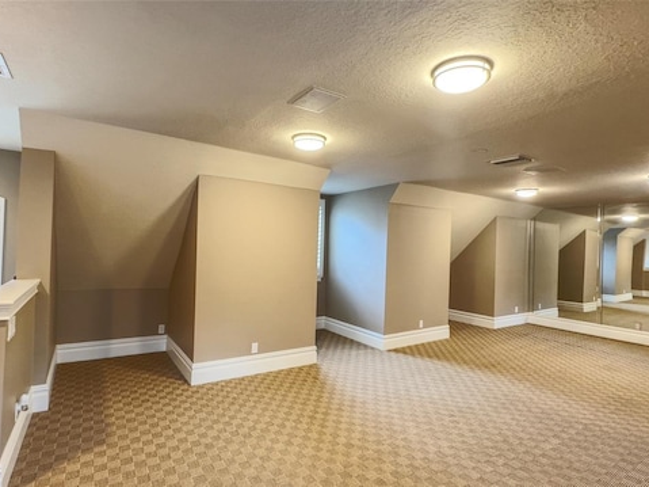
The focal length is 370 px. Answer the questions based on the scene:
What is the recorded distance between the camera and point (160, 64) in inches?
80.1

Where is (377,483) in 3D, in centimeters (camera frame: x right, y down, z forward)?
(34, 156, 243)

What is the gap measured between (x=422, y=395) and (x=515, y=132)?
8.80ft

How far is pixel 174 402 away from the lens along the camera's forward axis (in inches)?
139

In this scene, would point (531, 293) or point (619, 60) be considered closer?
point (619, 60)

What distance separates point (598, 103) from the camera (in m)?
2.47

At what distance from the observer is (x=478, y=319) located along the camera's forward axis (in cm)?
748

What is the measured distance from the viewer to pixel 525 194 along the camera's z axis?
605 cm

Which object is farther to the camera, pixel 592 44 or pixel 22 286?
pixel 22 286

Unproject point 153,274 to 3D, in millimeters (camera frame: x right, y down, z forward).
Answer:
(-2289, 418, 4917)

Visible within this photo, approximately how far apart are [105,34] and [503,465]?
11.8ft

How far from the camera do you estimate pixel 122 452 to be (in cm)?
266

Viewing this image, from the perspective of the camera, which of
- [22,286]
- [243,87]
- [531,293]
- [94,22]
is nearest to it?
[94,22]

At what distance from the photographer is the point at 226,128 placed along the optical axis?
309cm

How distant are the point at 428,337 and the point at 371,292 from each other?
130 cm

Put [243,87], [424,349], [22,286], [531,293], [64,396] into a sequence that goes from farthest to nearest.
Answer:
[531,293] > [424,349] > [64,396] > [22,286] > [243,87]

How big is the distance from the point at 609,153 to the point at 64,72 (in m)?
4.53

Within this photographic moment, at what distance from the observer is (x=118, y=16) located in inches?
63.6

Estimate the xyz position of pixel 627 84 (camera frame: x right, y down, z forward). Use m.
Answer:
(1.74, -0.91, 2.18)

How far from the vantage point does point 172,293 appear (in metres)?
4.95

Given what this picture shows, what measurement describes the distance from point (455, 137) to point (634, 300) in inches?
265

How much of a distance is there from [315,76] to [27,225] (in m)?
2.80

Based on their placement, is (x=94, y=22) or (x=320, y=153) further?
(x=320, y=153)
